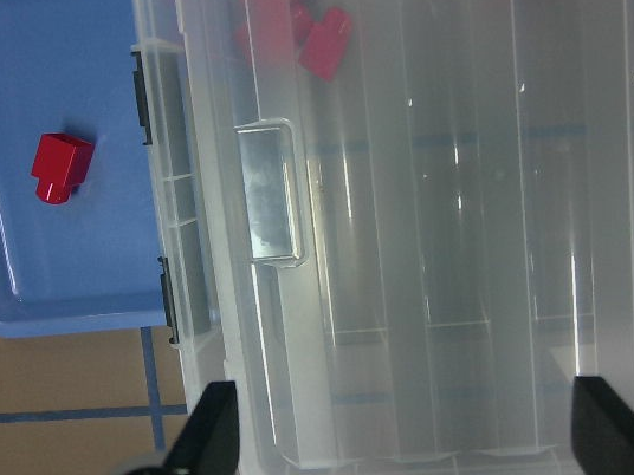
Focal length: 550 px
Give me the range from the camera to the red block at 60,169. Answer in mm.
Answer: The depth is 463 mm.
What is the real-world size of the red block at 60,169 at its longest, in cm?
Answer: around 6.2 cm
